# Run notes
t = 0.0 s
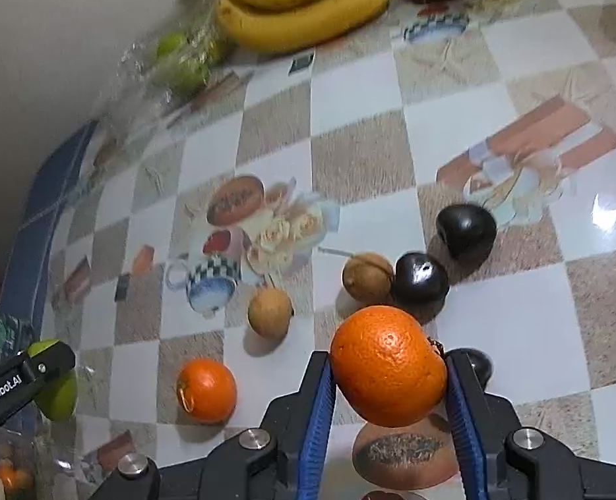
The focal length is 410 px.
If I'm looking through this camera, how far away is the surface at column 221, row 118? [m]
Approximately 0.339 m.
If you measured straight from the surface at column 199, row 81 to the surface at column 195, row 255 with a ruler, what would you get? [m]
roughly 0.197 m
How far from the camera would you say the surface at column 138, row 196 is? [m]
Roughly 0.364 m from the viewpoint.
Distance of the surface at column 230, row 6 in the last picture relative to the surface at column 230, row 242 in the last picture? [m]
They're about 0.230 m apart.
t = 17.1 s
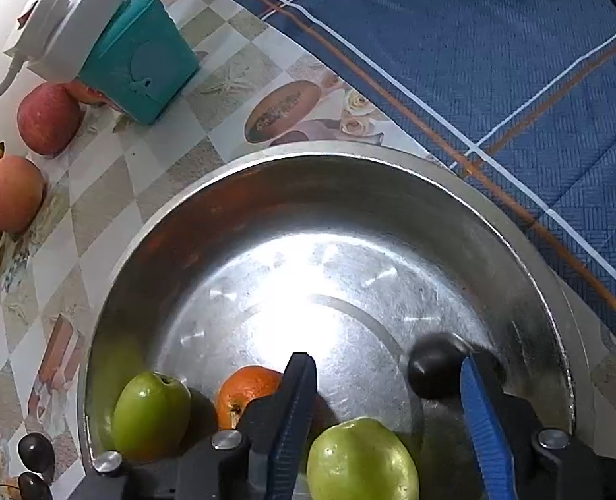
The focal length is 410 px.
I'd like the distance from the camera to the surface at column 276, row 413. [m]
Roughly 0.089 m from the viewpoint.
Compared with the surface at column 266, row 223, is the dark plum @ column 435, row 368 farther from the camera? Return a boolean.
False
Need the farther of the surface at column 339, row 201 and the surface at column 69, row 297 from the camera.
The more distant is the surface at column 69, row 297.
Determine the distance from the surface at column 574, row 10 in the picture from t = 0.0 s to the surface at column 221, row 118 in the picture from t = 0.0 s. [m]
~0.297 m
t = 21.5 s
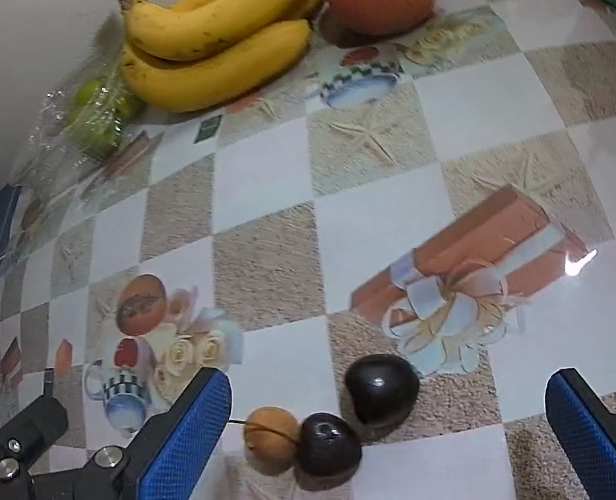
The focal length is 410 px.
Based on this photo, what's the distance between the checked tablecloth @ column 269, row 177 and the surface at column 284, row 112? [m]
My estimate is 0.048 m.
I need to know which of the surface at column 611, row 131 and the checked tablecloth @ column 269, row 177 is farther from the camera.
That would be the checked tablecloth @ column 269, row 177.
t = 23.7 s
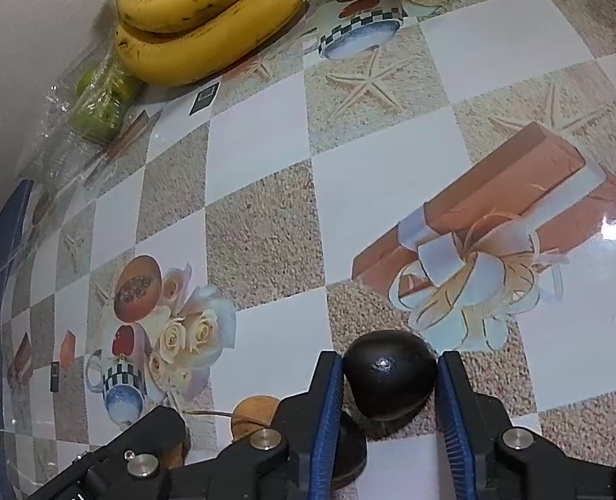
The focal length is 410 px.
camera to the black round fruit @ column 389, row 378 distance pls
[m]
0.111 m from the camera.
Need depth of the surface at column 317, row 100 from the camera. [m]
Roughly 0.193 m.
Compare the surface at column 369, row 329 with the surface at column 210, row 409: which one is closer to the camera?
I'd say the surface at column 369, row 329.
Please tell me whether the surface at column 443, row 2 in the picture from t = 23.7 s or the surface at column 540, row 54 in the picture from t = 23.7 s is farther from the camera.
The surface at column 443, row 2 in the picture from t = 23.7 s sits farther back.
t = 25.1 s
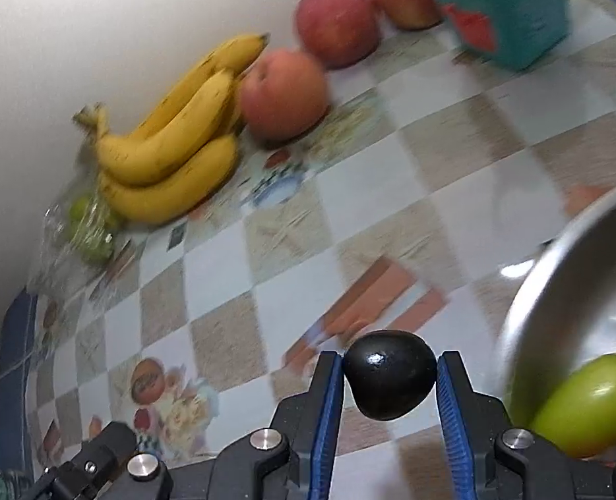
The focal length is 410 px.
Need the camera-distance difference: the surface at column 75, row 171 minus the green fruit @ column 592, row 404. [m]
It's 0.360 m deeper.
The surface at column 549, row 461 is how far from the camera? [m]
The depth is 0.059 m.
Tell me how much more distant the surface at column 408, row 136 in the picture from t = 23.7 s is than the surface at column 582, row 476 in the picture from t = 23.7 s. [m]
My estimate is 0.100 m.
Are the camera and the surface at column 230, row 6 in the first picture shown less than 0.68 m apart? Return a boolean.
True
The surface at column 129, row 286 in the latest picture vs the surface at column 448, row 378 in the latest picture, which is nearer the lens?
The surface at column 448, row 378 in the latest picture sits closer.
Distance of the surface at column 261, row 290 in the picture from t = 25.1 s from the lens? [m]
Roughly 0.272 m from the viewpoint.
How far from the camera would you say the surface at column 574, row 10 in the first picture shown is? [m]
Depth: 0.202 m.
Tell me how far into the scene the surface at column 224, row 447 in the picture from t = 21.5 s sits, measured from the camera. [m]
It's roughly 0.183 m from the lens.
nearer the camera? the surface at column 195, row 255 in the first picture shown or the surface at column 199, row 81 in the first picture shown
It's the surface at column 195, row 255 in the first picture shown.
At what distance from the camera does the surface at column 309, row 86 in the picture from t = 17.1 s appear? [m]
The surface at column 309, row 86 in the picture from t = 17.1 s sits about 0.236 m away.
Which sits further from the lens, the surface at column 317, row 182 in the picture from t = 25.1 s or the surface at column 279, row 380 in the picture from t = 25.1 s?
The surface at column 317, row 182 in the picture from t = 25.1 s is deeper.
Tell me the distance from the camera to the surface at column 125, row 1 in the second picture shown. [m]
0.227 m, roughly.
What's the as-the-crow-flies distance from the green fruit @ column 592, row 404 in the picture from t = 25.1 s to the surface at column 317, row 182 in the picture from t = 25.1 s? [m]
I get 0.220 m.
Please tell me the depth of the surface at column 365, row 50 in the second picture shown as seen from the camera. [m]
0.233 m or so.
